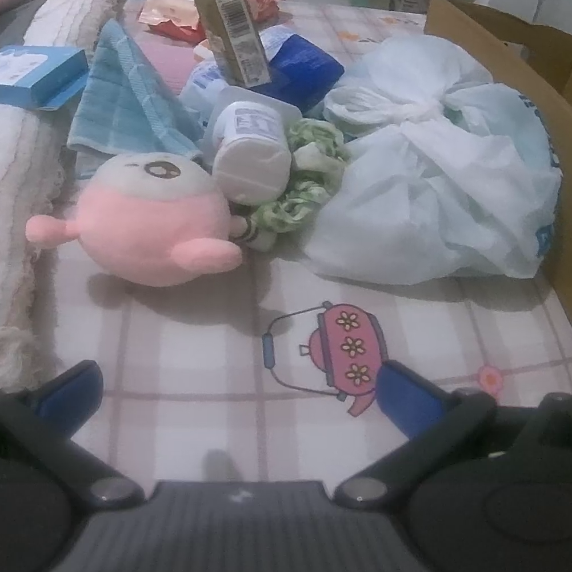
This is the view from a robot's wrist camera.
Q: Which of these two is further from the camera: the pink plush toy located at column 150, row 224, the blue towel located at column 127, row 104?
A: blue towel
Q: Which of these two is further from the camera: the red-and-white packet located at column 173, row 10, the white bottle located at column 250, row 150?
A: red-and-white packet
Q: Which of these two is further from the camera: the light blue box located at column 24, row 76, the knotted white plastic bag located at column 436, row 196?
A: light blue box
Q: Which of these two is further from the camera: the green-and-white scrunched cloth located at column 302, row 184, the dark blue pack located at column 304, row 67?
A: dark blue pack
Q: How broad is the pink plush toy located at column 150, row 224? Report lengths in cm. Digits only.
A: 7.2
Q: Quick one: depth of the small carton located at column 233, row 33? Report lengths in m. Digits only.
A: 0.244
